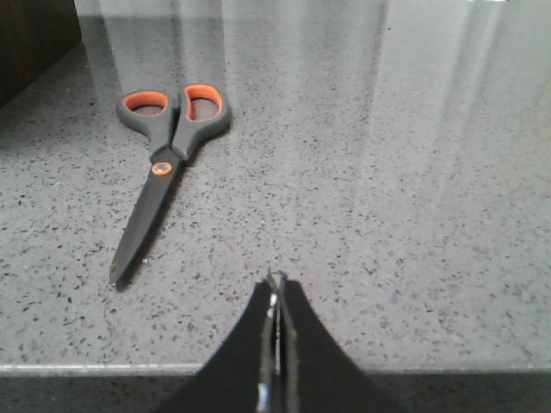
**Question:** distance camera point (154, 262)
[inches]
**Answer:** 6.4in

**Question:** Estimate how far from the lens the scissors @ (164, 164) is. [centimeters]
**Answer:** 20.3cm

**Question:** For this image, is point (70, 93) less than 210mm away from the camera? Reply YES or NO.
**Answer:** NO

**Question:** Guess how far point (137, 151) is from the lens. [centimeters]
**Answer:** 22.7cm

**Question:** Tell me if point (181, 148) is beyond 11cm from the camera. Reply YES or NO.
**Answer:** YES

